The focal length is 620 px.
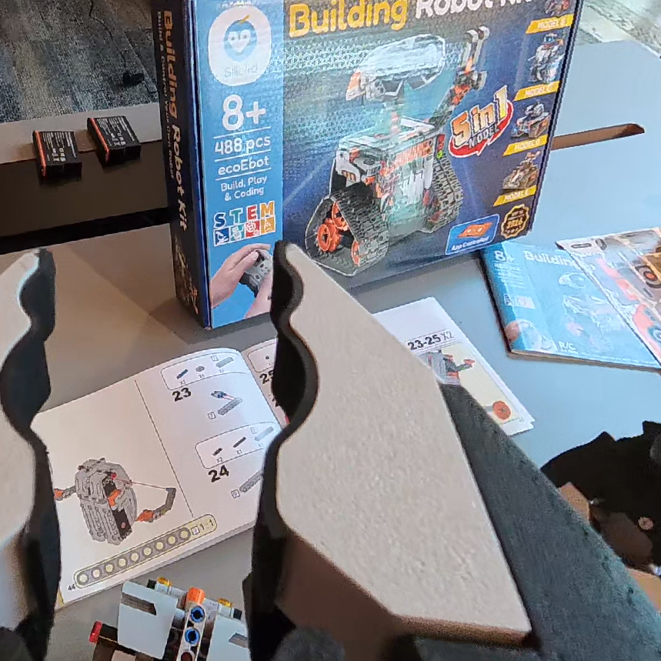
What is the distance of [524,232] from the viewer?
2.003ft

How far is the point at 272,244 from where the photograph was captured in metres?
0.448

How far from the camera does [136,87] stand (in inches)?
70.87

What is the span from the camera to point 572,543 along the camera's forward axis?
0.080 meters

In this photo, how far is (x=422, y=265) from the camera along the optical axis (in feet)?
1.813

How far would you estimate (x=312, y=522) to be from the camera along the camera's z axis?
7.5cm

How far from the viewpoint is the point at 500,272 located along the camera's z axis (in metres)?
0.601

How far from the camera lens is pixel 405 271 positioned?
578 mm

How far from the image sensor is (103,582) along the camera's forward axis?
0.346 m
